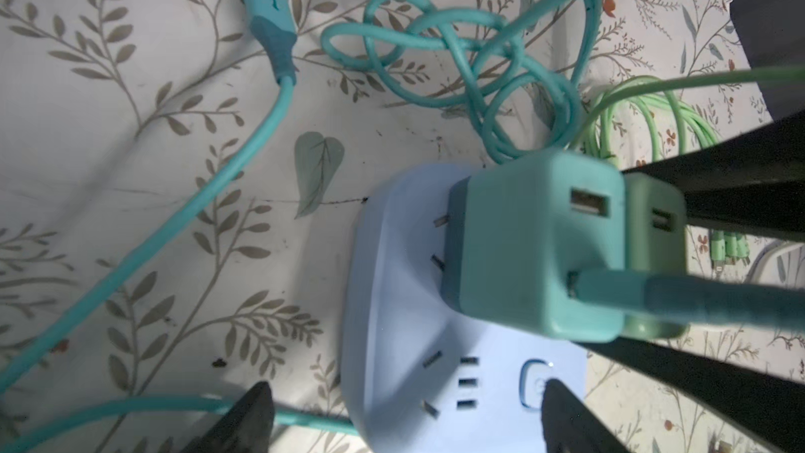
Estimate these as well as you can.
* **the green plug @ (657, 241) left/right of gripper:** right
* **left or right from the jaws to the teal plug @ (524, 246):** right
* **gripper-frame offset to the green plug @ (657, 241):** 6.6 cm to the right, 4.1 cm up and 1.3 cm forward
